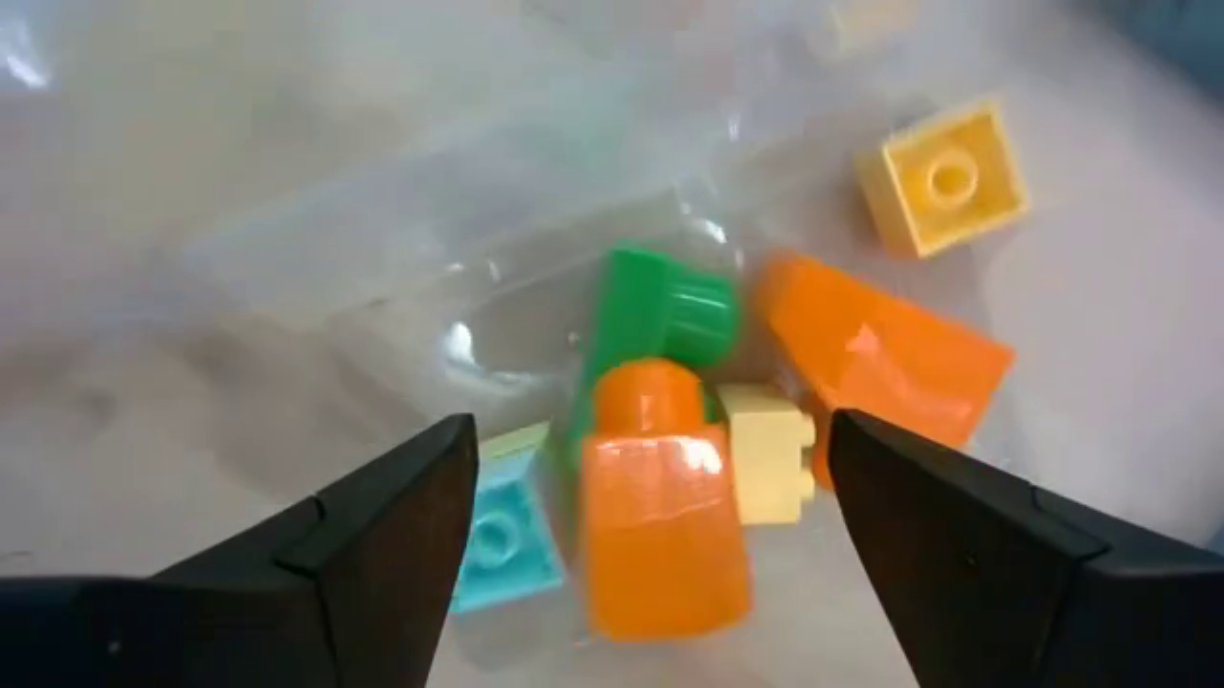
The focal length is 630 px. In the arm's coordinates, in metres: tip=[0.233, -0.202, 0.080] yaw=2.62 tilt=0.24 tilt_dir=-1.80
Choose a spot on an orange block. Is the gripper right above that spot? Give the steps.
Orange block: at (658, 501)
Spot straight below the gripper: (663, 397)
Error right in the image ≈ -0.001 m
Error up in the image ≈ -0.022 m
Image right, in the arm's axes = (cos(yaw), sin(yaw)) = (cos(2.62), sin(2.62)) = (-0.867, 0.498)
Image up, in the arm's axes = (-sin(yaw), cos(yaw)) = (-0.498, -0.867)
Move = error right × image right + error up × image up = -0.001 × (-0.867, 0.498) + (-0.022) × (-0.498, -0.867) = (0.012, 0.019) m
Goal = tip + move = (0.233, -0.202) + (0.012, 0.019) = (0.245, -0.183) m
Length of the move = √(0.012² + 0.019²) = 0.022 m
Lined up (within 0.02 m)? 0.022 ≥ 0.02, so no
